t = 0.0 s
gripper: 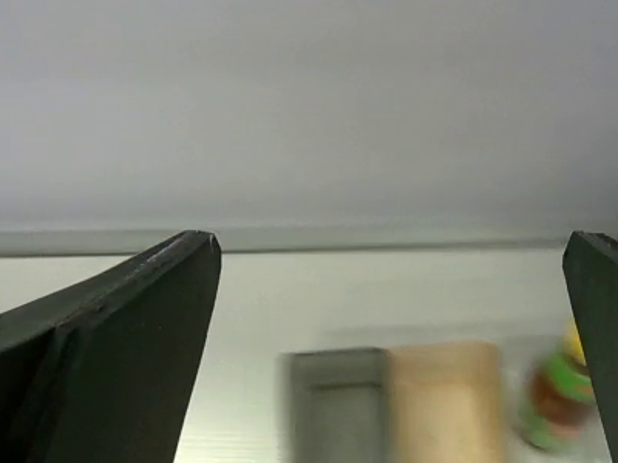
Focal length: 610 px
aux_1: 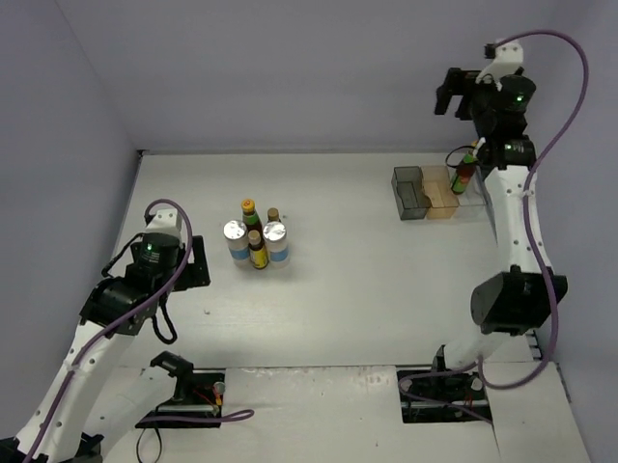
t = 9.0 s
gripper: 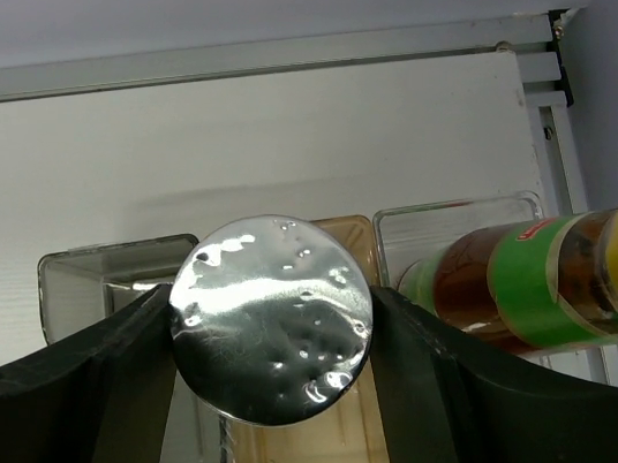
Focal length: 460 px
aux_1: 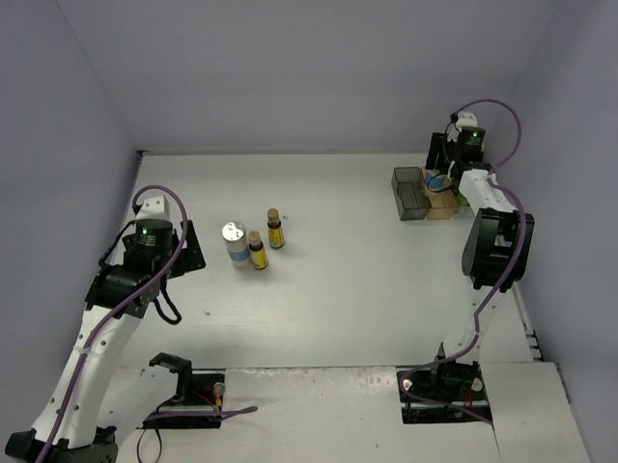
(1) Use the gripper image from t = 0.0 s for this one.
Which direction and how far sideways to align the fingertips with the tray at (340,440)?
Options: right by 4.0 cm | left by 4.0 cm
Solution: left by 4.0 cm
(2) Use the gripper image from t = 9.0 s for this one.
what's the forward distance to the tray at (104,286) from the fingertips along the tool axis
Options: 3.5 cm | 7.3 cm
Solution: 7.3 cm
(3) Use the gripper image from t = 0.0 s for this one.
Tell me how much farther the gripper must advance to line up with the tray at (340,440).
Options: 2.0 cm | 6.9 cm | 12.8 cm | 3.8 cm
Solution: 6.9 cm
